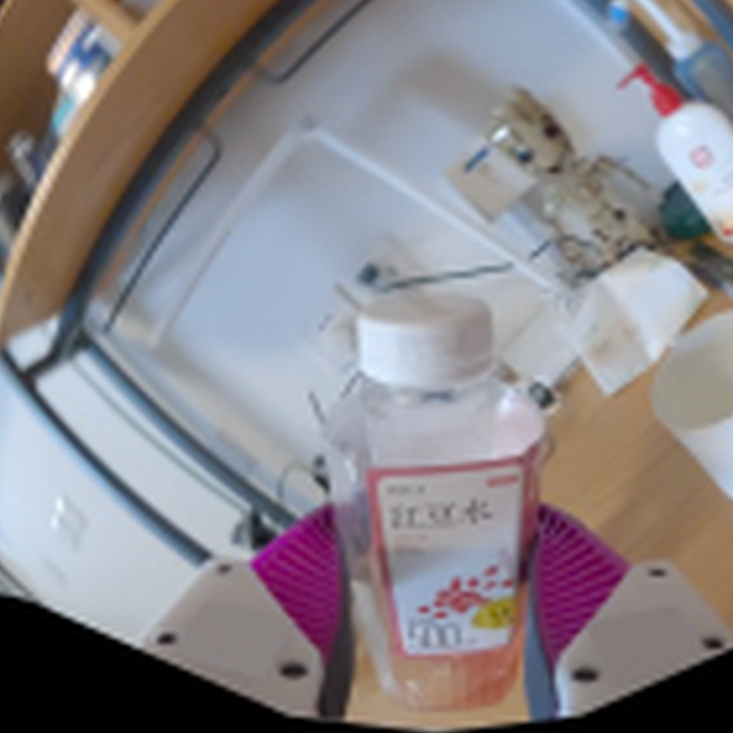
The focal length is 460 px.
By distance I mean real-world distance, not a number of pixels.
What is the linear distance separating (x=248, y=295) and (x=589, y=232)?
1.410 feet

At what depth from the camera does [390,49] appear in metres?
0.469

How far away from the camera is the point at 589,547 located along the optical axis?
0.109 metres

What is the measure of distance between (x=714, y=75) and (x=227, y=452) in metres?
0.814

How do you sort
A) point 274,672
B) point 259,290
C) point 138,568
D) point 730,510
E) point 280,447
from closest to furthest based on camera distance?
point 274,672 < point 730,510 < point 259,290 < point 280,447 < point 138,568

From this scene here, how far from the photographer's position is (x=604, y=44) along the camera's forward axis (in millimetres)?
422

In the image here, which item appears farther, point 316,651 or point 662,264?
point 662,264

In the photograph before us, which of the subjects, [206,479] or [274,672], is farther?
[206,479]

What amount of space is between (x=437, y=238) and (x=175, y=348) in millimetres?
409

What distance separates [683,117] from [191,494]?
33.94 inches

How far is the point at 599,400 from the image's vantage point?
37.7 centimetres

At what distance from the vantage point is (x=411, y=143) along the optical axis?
1.671 feet

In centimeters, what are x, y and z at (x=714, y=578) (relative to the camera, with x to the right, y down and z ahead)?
(18.1, 12.5, 17.4)

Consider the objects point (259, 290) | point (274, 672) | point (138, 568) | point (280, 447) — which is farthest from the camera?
point (138, 568)

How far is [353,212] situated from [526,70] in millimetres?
286

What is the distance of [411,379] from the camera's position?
4.23 inches

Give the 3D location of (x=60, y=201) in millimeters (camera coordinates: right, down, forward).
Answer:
(-303, -143, 342)

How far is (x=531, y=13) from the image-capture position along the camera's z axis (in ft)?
1.391

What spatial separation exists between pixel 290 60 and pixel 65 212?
33.4 cm

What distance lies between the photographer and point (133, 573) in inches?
34.50

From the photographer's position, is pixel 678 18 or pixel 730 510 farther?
pixel 678 18

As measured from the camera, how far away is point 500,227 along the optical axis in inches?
20.24

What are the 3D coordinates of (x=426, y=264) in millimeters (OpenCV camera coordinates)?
(73, -126, 556)
